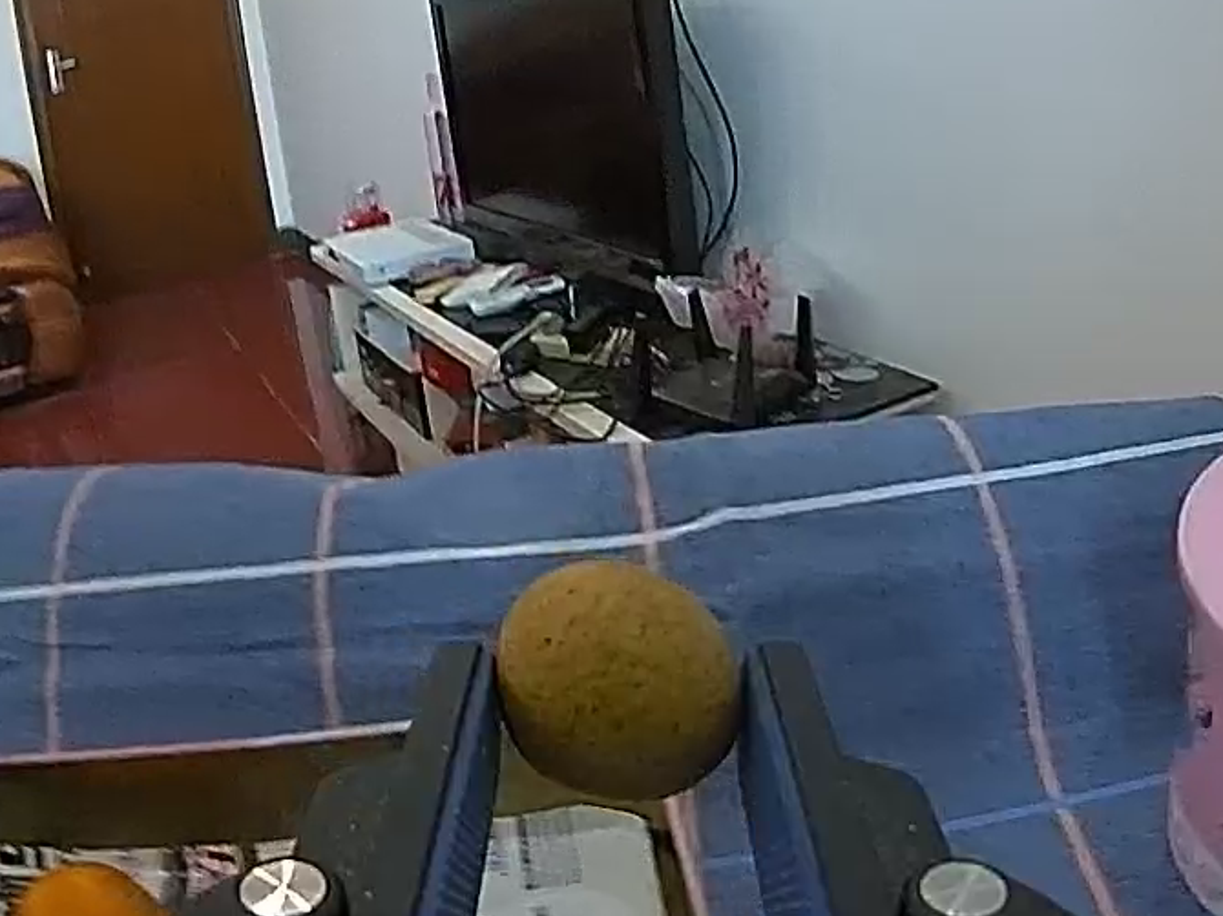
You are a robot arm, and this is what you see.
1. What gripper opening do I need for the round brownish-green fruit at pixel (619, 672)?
Around 2.4 centimeters.
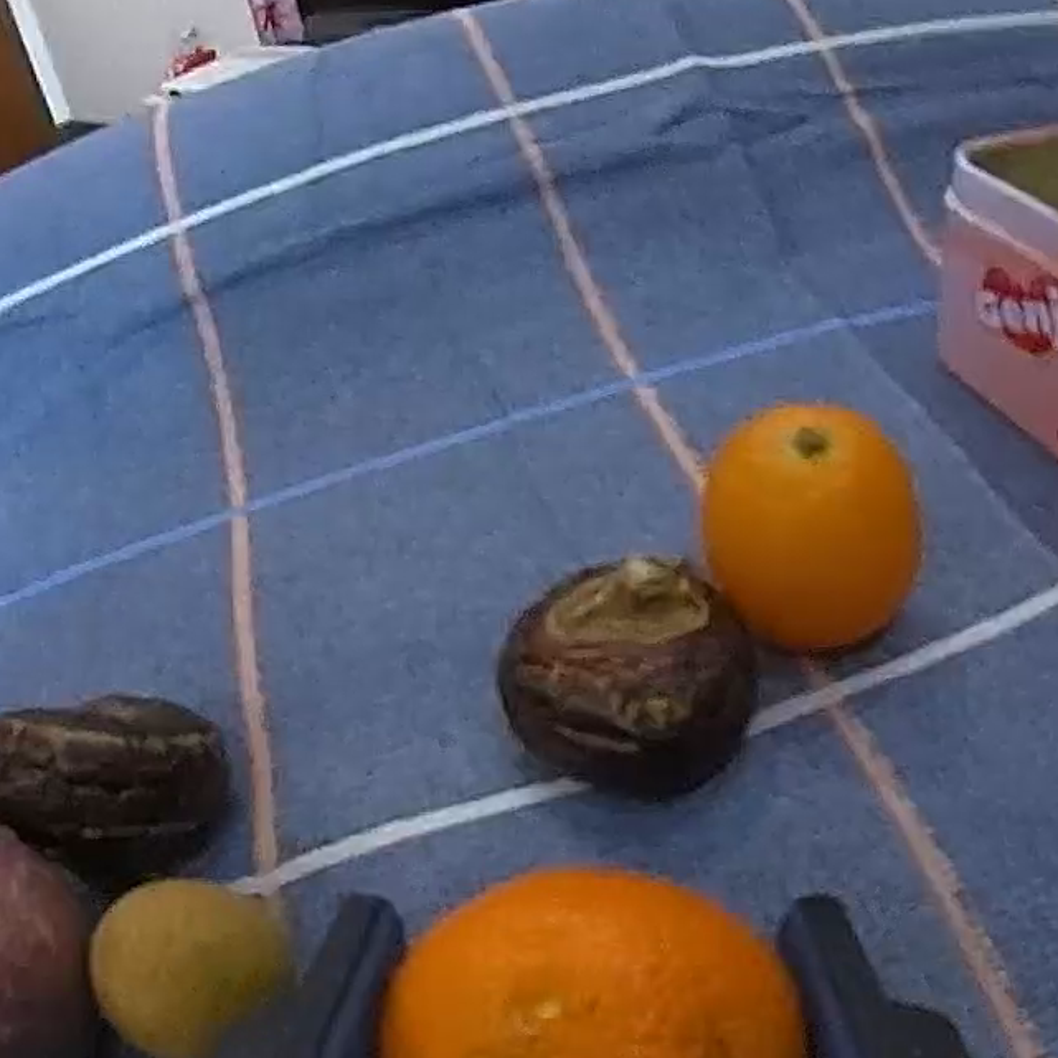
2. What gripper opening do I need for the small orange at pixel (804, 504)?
Around 3.2 centimeters.
